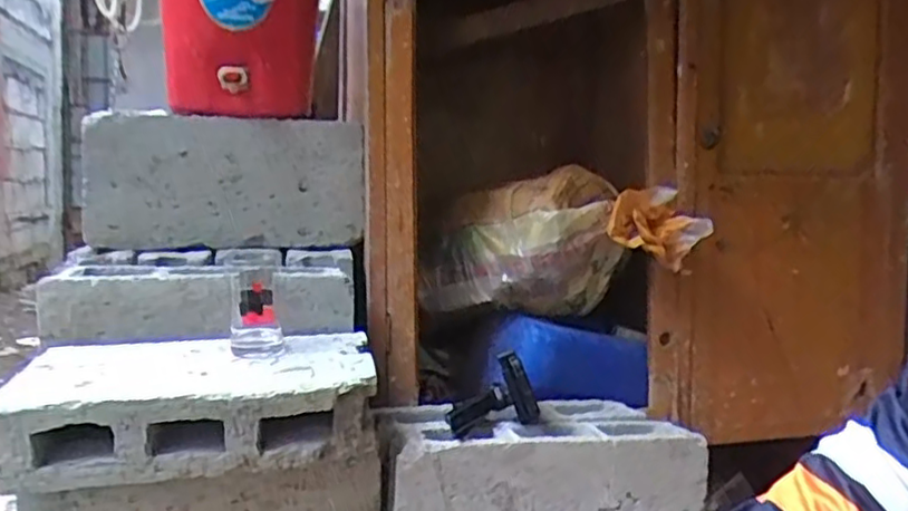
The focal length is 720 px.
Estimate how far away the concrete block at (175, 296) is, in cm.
101.9
